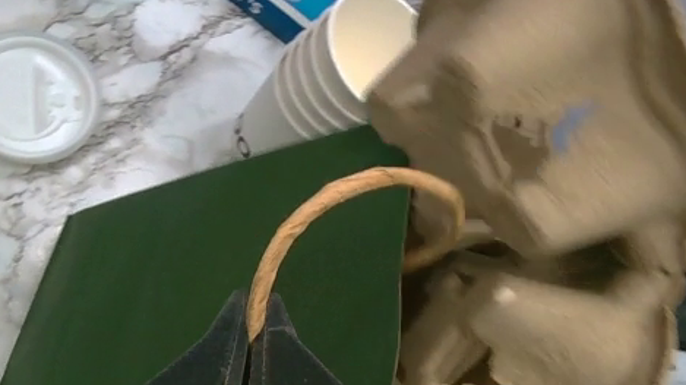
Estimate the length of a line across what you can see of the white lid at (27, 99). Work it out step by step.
True size ≈ 9.5 cm
Edges: (27, 34), (27, 163)
Size in pixels = 163 − 34 = 129 px
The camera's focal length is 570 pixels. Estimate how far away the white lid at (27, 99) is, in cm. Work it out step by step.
Depth = focal length × true size / size in pixels = 570 × 9.5 / 129 = 42.0 cm
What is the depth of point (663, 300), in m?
0.161
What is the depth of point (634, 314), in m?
0.161
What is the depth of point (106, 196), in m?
0.436
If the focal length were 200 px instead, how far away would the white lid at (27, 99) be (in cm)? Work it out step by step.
Depth = focal length × true size / size in pixels = 200 × 9.5 / 129 = 14.7 cm
